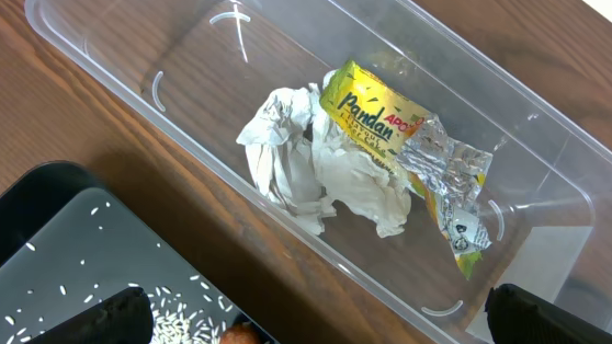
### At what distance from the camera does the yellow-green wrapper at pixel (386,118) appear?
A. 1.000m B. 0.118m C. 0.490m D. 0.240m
D.

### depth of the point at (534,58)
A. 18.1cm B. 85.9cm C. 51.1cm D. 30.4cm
D.

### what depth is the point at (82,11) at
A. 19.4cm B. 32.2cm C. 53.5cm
A.

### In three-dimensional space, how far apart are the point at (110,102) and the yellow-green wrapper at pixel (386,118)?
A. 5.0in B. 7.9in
B.

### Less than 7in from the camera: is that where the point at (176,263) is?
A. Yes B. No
B.

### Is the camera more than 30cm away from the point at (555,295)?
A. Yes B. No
B.

